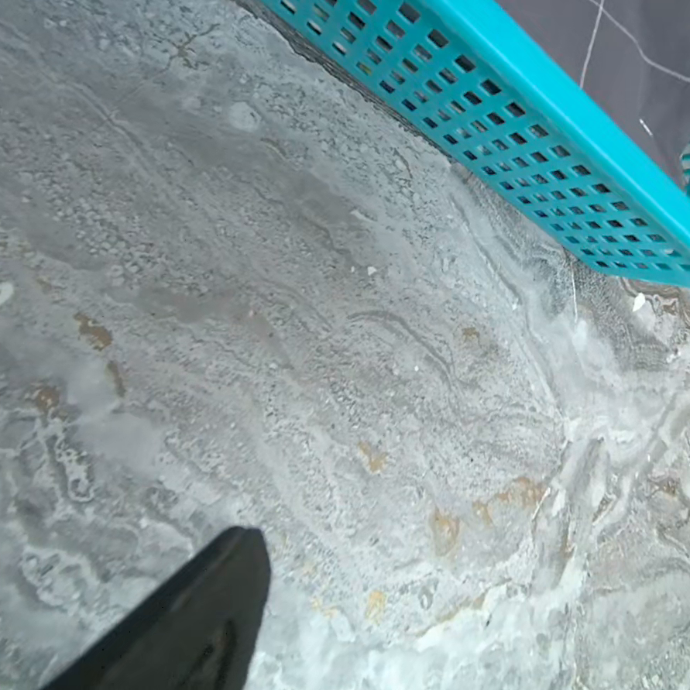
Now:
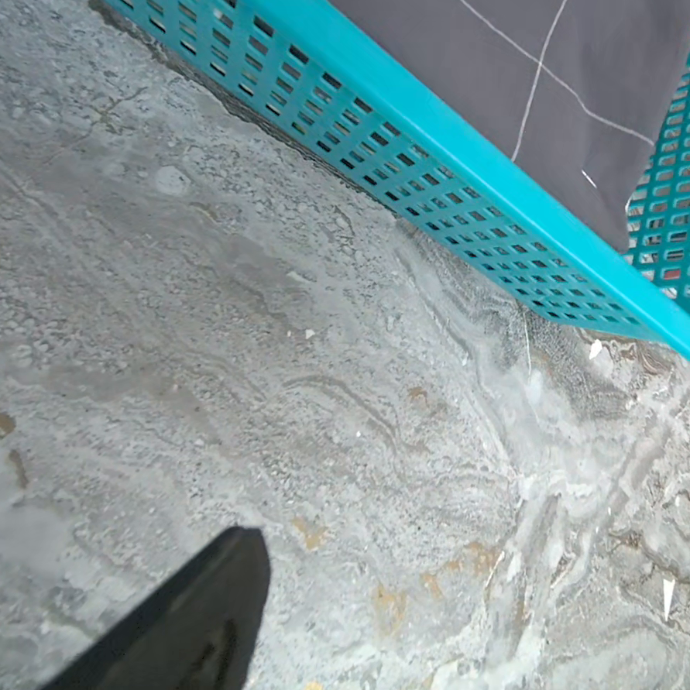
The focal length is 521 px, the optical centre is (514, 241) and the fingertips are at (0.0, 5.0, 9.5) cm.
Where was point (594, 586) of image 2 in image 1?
[633, 527]
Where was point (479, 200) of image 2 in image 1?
[546, 138]
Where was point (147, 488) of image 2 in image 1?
[228, 404]
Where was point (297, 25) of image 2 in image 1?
out of view
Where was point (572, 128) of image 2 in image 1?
[631, 74]
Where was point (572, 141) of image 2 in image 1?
[631, 87]
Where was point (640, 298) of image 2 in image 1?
out of view
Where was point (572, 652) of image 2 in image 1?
[611, 586]
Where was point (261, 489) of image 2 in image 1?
[329, 412]
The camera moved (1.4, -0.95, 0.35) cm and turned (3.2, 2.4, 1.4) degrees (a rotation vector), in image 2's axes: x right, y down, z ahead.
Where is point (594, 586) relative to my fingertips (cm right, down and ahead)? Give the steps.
In image 1: (633, 527)
Lens distortion: small
Without the rotation = (633, 527) rotated by (-3.2, -2.4, -1.4) degrees = (621, 560)
Parallax in x = 621 - 594 = 27 px
Pixels from centre = 621 - 514 = 107 px
Depth = (focal length * move right - pixels from centre * move ahead) / parallax = (521 * 1.4 - 107 * 0.35) / 27 = (729.4 - 37.45) / 27 = 691.95 / 27 = 25.6 cm
Right of the camera ~ 4.0 cm
Down from the camera ~ 15.9 cm
Offset = (right, down, depth) - fingertips = (4.0, 15.9, 25.6) - (0.0, 5.0, 9.5) = (4.0, 10.9, 16.1) cm
If I closed now, would that point be between the fingertips? no
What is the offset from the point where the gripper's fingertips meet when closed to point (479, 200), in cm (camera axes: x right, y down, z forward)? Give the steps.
In image 1: (546, 138)
Lens distortion: small
Without the rotation = (546, 138) rotated by (-3.2, -2.4, -1.4) degrees = (522, 168)
Parallax in x = 522 - 479 = 43 px
Pixels from centre = 522 - 514 = 8 px
Depth = (focal length * move right - pixels from centre * move ahead) / parallax = (521 * 1.4 - 8 * 0.35) / 43 = (729.4 - 2.8) / 43 = 726.6 / 43 = 16.9 cm
Right of the camera = (x - centre x) * depth / focal length = (479 - 514) * 16.9 / 521 = -1.1 cm
Down from the camera = (y - centre y) * depth / focal length = (200 - 241) * 16.9 / 521 = -1.3 cm
Offset = (right, down, depth) - fingertips = (-1.1, -1.3, 16.9) - (0.0, 5.0, 9.5) = (-1.1, -6.3, 7.4) cm
If I closed now, would that point be between the fingertips? no
